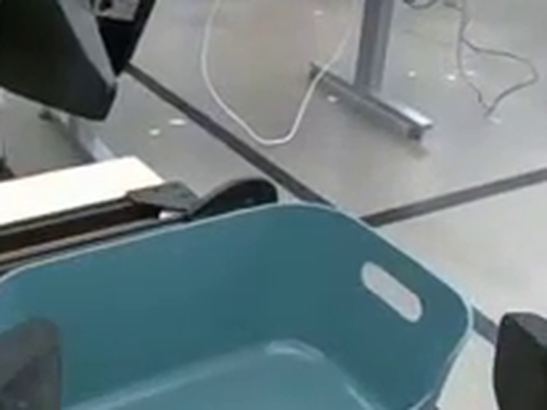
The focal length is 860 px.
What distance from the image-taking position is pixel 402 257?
1.908ft

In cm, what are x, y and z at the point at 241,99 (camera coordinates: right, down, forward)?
(-13.7, -43.3, 345.0)

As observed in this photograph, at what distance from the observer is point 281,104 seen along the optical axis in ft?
11.206

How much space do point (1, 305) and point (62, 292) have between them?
5.0 centimetres

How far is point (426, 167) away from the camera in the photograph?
2.989 meters

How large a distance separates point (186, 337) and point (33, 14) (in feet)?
1.339

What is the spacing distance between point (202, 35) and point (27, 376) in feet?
13.547

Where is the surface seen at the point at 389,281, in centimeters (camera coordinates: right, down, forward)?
(7.9, 5.3, 59.6)

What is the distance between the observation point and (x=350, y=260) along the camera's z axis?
2.037 feet

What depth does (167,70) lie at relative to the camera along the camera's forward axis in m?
3.697

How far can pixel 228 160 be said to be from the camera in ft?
9.777

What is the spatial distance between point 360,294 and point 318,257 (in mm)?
42

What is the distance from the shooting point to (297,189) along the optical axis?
2786mm

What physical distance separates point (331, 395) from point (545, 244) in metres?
2.095

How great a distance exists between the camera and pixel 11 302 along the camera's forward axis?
20.32 inches

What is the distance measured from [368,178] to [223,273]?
7.499 ft

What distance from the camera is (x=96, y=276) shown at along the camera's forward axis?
1.840 feet

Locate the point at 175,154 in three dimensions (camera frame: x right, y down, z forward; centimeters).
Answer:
(-35.2, -17.9, 297.1)
